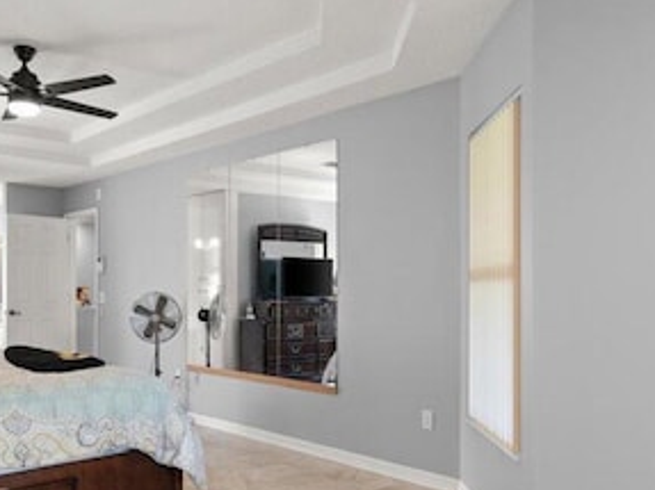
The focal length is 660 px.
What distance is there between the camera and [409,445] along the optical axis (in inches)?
170

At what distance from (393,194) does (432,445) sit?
163 cm

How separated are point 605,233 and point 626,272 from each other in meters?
0.16

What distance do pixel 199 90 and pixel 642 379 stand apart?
3.36 meters

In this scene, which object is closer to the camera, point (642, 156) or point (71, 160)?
point (642, 156)

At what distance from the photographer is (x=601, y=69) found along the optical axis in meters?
2.76

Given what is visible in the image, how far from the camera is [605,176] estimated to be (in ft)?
8.93

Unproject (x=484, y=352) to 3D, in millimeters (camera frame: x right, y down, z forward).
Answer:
(806, 575, 3632)

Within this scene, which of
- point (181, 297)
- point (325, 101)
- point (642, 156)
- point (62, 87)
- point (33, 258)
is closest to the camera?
point (642, 156)

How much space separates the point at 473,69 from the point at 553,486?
7.41 ft

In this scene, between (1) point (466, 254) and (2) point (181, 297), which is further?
(2) point (181, 297)

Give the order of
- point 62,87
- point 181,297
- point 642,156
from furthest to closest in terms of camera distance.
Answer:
1. point 181,297
2. point 62,87
3. point 642,156

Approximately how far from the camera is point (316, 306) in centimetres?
492

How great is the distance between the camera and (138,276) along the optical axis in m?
6.43

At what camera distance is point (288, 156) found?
5156 millimetres

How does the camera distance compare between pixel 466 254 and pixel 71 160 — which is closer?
pixel 466 254

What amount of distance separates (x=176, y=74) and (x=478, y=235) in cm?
231

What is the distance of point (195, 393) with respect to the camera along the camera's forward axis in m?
5.80

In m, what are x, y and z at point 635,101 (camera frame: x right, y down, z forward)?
(1.10, -0.52, 2.67)

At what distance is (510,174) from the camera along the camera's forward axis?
3262mm

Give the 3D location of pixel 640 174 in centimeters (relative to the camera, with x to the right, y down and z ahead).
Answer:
(111, -25, 264)

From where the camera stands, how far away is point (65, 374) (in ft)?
9.86

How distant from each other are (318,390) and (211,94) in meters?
2.28
